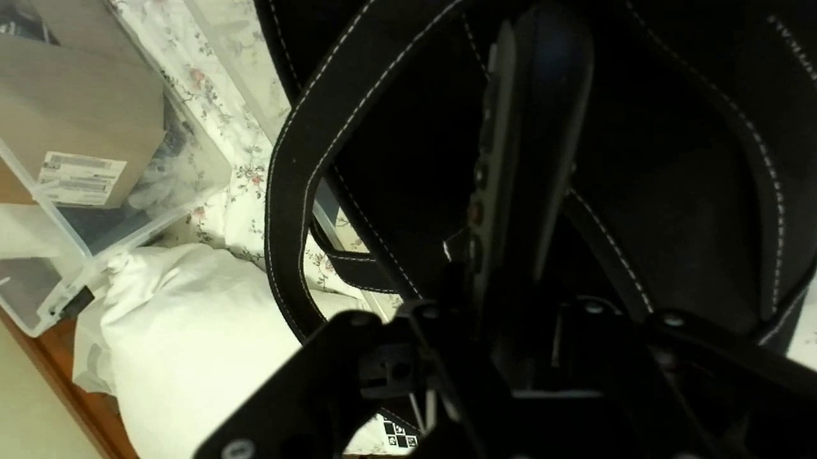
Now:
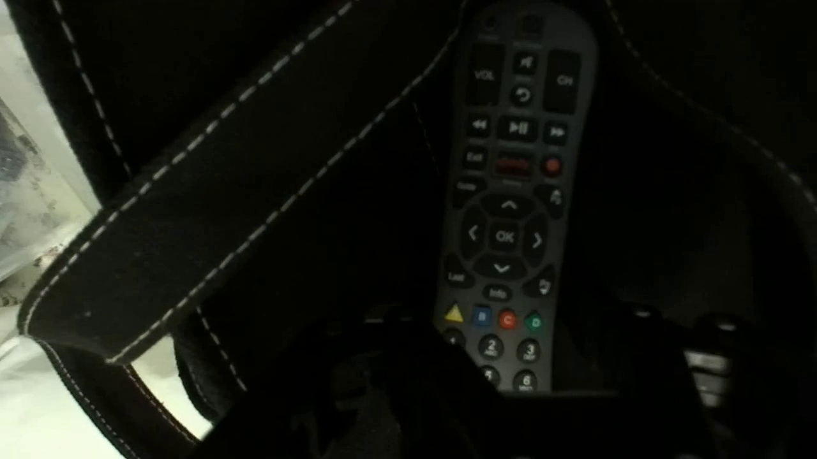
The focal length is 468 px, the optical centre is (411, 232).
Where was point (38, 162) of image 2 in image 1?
[193, 141]
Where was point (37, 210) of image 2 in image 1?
[191, 178]
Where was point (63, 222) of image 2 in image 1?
[208, 186]
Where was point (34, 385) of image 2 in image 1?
[188, 303]
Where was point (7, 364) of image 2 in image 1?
[171, 287]
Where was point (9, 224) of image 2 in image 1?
[171, 190]
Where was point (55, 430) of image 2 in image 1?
[202, 336]
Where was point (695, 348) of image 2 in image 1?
on the gripper
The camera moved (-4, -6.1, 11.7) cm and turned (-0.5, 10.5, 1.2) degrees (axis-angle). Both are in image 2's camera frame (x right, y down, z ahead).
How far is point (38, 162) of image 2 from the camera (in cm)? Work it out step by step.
Same point in image 1: (193, 141)
Lens distortion: small
With the camera's turn undone = (193, 141) rotated by (0.5, -10.5, -1.2) degrees = (75, 132)
Shift in x = 75 - 38 = 37 px
Pixels from centre = 75 - 411 = -336 px
Depth = (focal length * move right - pixels from centre * move ahead) / shift = (468 * (-4) - (-336) * 11.7) / 37 = (-1872 - (-3931.2)) / 37 = 2059.2 / 37 = 55.7 cm
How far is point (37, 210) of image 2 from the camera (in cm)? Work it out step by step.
Same point in image 1: (191, 178)
Lens distortion: small
With the camera's turn undone = (191, 178) rotated by (0.5, -10.5, -1.2) degrees = (73, 174)
Shift in x = 73 - 37 = 36 px
Pixels from centre = 73 - 411 = -338 px
Depth = (focal length * move right - pixels from centre * move ahead) / shift = (468 * (-4) - (-338) * 11.7) / 36 = (-1872 - (-3954.6)) / 36 = 2082.6 / 36 = 57.8 cm
